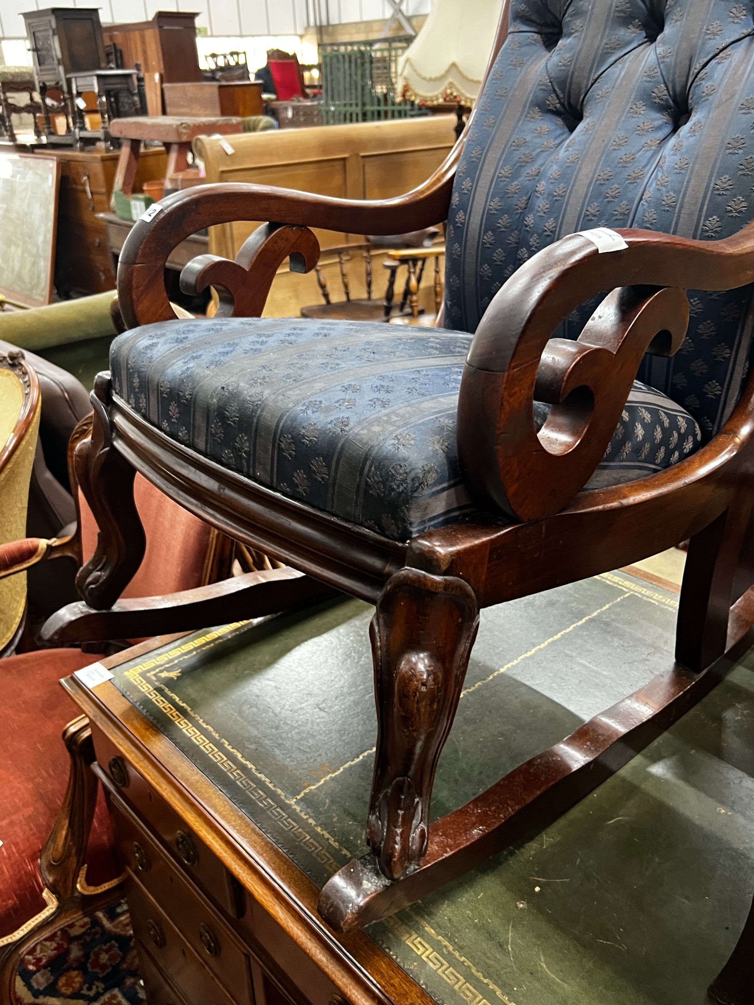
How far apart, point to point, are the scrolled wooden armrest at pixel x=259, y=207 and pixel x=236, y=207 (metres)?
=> 0.03 m.
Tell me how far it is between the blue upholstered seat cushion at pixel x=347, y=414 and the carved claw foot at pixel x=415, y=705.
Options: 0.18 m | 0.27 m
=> 0.27 m
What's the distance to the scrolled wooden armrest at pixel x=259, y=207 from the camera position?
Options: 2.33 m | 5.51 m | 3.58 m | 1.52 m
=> 1.52 m
